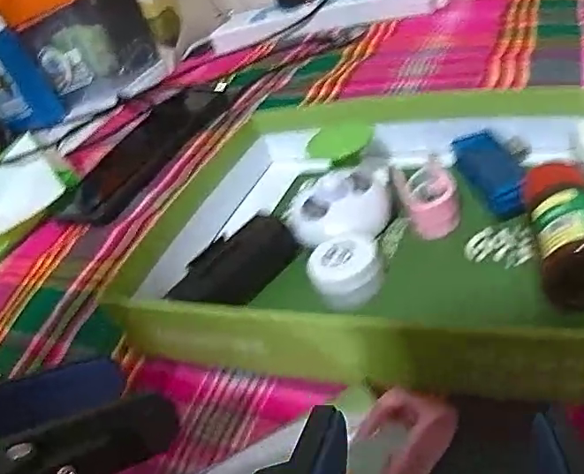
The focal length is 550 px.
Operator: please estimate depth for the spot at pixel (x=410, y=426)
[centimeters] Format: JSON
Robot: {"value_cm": 14}
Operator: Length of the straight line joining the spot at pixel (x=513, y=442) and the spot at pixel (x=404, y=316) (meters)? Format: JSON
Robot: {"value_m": 0.07}
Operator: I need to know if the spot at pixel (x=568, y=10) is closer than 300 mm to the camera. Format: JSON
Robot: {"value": false}
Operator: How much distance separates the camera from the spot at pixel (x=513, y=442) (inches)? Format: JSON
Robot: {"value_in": 6}
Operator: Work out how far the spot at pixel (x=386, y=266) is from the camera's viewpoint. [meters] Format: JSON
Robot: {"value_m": 0.22}
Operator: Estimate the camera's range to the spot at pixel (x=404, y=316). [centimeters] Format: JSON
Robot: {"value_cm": 19}
